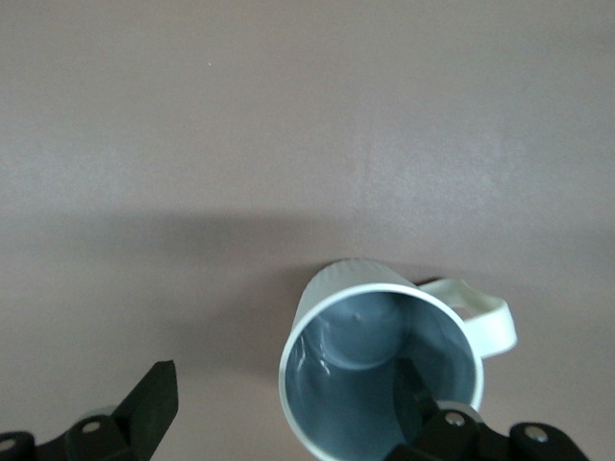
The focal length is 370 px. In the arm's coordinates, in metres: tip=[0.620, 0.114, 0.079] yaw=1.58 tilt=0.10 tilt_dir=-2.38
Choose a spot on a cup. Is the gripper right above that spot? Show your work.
Cup: pixel (361, 319)
Where the gripper would land: (285, 367)
Error right in the picture ≈ 0.039 m
Error up in the picture ≈ 0.003 m
Picture right, in the arm's axes = (cos(yaw), sin(yaw)) = (cos(1.58), sin(1.58)) = (-0.009, 1.000)
Picture up, in the arm's axes = (-sin(yaw), cos(yaw)) = (-1.000, -0.009)
Move = error right × picture right + error up × picture up = 0.039 × (-0.009, 1.000) + 0.003 × (-1.000, -0.009) = (-0.003, 0.039) m
Target = tip + move = (0.620, 0.114) + (-0.003, 0.039) = (0.617, 0.153) m
Length of the move = √((-0.003)² + 0.039²) = 0.039 m
Lined up (within 0.02 m)? 0.039 ≥ 0.02, so no
